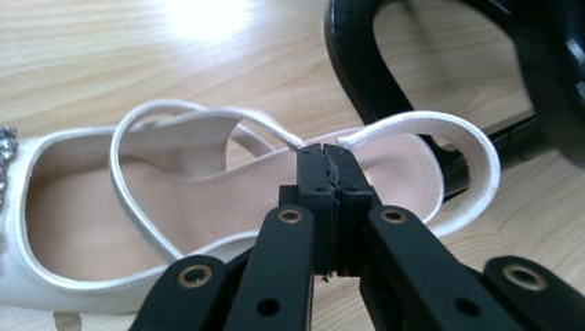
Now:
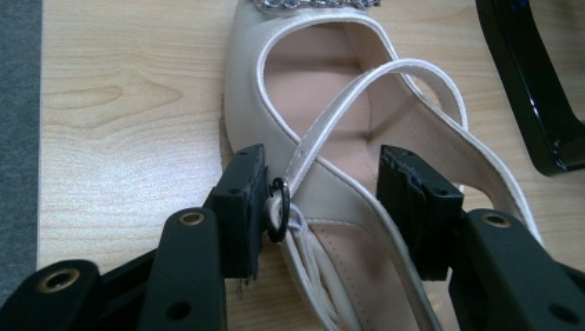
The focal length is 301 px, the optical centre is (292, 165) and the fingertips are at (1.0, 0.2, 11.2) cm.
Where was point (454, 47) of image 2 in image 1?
[309, 108]
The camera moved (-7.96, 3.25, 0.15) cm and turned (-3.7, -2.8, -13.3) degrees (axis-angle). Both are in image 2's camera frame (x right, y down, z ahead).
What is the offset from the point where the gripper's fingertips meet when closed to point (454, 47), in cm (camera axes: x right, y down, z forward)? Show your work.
Match in image 1: (309, 108)
Lens distortion: small
With the camera's turn undone = (309, 108) rotated by (3.7, 2.8, 13.3) degrees = (339, 95)
Parallax in x = 339 - 454 = -115 px
Pixels from centre = 339 - 292 = 47 px
Depth = (focal length × move right - pixels from centre × move ahead) / parallax = (301 × (-7.96) - 47 × 0.15) / (-115) = (-2395.96 - 7.05) / (-115) = -2403.01 / (-115) = 20.9 cm
Right of the camera ≈ 11.3 cm
Down from the camera ≈ -8.4 cm
Offset = (right, down, depth) - fingertips = (11.3, -8.4, 20.9) - (1.0, 0.2, 11.2) = (10.3, -8.6, 9.7) cm
If I closed now, would that point be between the fingertips? no
